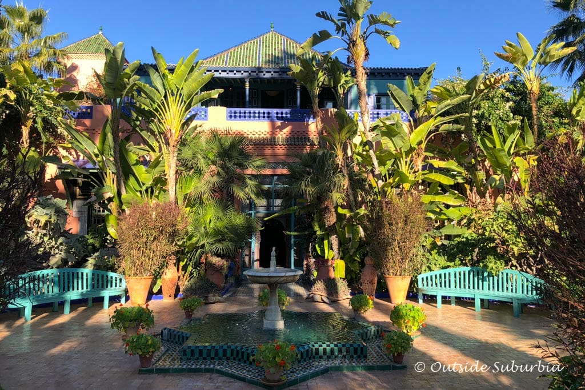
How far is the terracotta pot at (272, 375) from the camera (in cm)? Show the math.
Endpoints: (264, 376), (283, 375)
Actual span ≈ 21.9 cm
Span in the image = √((283 - 264)² + (376 - 375)²) = 19 px
Focal length ≈ 420 px
Depth = focal length · actual span / span in the image = 420 · 21.9 / 19 = 484.1 cm
